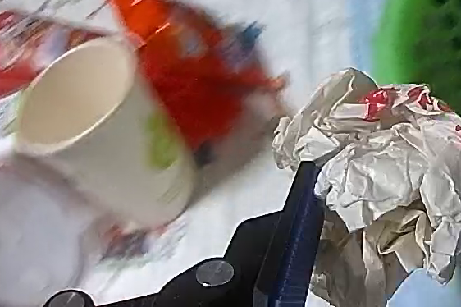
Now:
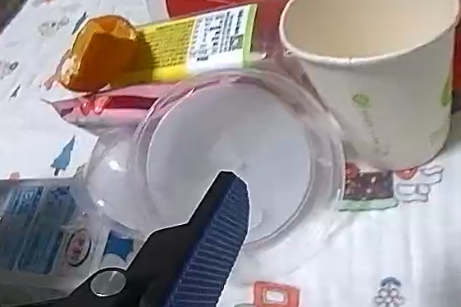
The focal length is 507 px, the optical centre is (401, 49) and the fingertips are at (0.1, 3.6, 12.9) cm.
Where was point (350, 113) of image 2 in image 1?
[87, 186]
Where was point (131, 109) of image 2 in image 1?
out of view
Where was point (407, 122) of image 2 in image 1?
[126, 190]
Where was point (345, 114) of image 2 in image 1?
[86, 186]
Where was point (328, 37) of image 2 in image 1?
[48, 124]
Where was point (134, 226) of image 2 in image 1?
out of view
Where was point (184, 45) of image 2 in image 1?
out of view
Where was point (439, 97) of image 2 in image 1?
[147, 163]
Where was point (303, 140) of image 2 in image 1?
[61, 213]
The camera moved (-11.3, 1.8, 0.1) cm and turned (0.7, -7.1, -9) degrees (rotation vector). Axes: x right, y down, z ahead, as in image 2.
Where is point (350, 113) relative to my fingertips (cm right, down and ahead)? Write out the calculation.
Same point in image 1: (87, 186)
Lens distortion: too large to triangulate
Depth ≈ 21.5 cm
Right of the camera = (x - centre x) * depth / focal length = (350 - 401) * 21.5 / 507 = -2.2 cm
Down from the camera = (y - centre y) * depth / focal length = (113 - 49) * 21.5 / 507 = 2.7 cm
From the fingertips = (right, down, depth) - fingertips = (-2.2, 2.7, 21.5) - (0.1, 3.6, 12.9) = (-2.3, -0.9, 8.6) cm
Between the fingers? no
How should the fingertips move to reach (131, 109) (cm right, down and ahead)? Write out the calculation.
Same point in image 1: out of view, so can't triangulate
Depth ≈ 21.9 cm
Right of the camera ≈ -13.0 cm
Down from the camera ≈ 2.9 cm
From the fingertips = (right, down, depth) - fingertips = (-13.0, 2.9, 21.9) - (0.1, 3.6, 12.9) = (-13.1, -0.7, 9.0) cm
Between the fingers? no
